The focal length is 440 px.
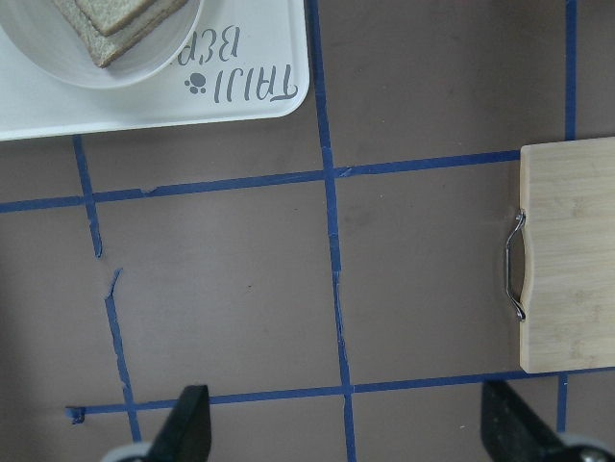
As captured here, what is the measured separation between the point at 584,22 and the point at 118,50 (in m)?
0.430

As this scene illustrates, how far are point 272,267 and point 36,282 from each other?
248 millimetres

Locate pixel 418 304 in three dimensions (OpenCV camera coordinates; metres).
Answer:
(0.112, 0.081, 0.472)

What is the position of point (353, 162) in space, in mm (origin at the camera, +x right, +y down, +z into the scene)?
(40, -65, 441)

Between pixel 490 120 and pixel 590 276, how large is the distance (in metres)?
0.187

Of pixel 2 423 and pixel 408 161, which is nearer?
pixel 408 161

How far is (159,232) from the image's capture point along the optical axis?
1.491ft

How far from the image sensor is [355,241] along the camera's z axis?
0.458m

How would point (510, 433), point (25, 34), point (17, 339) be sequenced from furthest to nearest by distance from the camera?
point (17, 339) > point (25, 34) > point (510, 433)

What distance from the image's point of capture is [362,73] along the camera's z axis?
0.423 metres

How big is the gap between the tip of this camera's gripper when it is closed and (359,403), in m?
0.366

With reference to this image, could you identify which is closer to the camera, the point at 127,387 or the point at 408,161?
the point at 408,161

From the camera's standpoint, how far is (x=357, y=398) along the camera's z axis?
0.496m

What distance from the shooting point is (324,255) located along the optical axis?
46.2 cm

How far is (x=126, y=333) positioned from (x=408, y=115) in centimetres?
37.2

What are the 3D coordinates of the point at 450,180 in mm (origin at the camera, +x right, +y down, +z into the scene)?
(137, -48, 444)

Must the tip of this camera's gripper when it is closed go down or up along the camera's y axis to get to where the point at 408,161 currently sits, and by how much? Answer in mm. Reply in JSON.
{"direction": "up", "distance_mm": 126}

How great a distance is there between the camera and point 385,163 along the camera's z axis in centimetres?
44.1

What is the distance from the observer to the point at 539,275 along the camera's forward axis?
0.447 metres

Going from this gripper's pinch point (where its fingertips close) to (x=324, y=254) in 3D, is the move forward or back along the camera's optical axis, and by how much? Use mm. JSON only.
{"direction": "forward", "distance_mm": 302}

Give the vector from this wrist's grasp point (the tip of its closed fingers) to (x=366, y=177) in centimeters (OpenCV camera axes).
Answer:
(4.3, -11.1, 28.5)

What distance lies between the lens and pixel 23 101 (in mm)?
428

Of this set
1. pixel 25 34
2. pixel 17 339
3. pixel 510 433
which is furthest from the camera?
pixel 17 339

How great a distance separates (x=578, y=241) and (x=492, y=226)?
82mm

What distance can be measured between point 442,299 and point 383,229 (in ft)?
0.326

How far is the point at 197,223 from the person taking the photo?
454 millimetres
